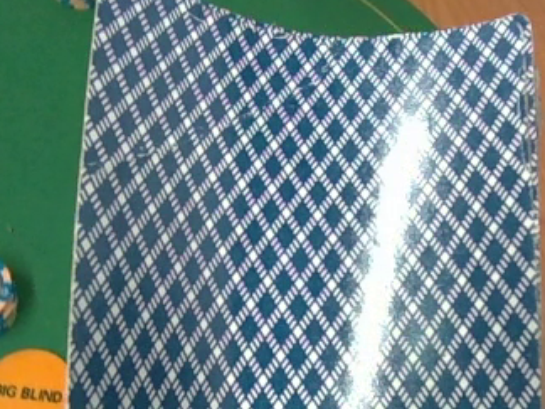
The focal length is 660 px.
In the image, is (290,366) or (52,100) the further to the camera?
(52,100)

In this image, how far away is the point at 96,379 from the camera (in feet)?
0.220

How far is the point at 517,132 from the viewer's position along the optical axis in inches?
3.26

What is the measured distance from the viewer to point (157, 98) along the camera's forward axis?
79 mm

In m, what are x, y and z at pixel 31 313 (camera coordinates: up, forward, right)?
(-0.062, 0.382, -0.136)

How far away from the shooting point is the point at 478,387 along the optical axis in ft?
0.241

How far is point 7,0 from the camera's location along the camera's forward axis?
1.565 feet

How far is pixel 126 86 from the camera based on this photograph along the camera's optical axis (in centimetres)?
7.8

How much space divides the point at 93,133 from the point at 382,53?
4.1 centimetres

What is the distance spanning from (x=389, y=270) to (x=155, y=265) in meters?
0.028

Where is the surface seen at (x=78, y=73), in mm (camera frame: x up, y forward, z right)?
(90, 464, -132)

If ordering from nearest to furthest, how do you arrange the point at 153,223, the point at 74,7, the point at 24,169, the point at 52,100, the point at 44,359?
the point at 153,223 < the point at 44,359 < the point at 24,169 < the point at 52,100 < the point at 74,7

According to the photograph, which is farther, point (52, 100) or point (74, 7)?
point (74, 7)

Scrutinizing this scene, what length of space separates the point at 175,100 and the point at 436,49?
0.122 feet

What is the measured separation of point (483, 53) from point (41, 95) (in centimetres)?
40.7

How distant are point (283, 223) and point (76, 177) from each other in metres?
0.369

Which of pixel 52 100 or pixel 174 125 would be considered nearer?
pixel 174 125

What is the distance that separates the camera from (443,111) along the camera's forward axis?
87 mm

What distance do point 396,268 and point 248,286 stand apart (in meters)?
0.018

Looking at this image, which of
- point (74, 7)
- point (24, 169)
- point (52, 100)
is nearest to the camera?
point (24, 169)

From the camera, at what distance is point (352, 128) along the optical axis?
87mm

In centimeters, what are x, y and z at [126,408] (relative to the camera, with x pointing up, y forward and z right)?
(-2.1, 6.8, -1.5)

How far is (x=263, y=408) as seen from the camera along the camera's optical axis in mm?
73
